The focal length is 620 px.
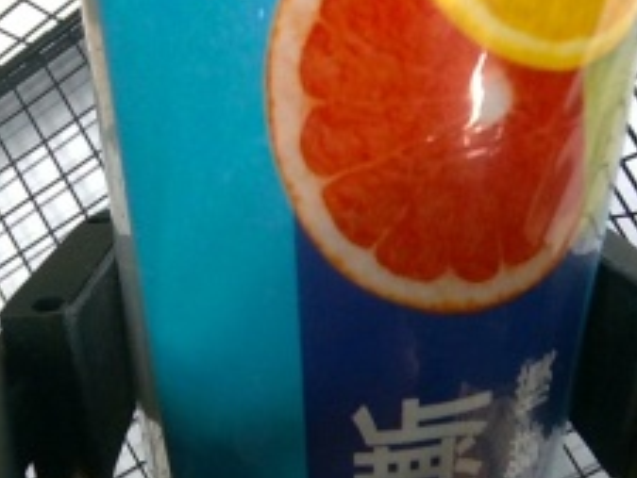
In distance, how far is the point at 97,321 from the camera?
0.082 m

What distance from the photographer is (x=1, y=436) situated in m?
0.061

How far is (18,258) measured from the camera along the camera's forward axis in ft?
0.650

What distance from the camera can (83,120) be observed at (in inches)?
7.69

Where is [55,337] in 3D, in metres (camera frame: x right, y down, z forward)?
(-0.032, 0.012, 0.074)

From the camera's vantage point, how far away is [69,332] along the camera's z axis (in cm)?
7.4

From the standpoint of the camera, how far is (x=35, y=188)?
0.650ft

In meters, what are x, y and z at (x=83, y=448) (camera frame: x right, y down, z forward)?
(-0.031, 0.028, 0.079)

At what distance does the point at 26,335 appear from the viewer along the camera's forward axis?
0.242 feet

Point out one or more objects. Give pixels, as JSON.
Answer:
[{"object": "tall blue can", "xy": [363, 207]}]

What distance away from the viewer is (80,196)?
7.70 inches
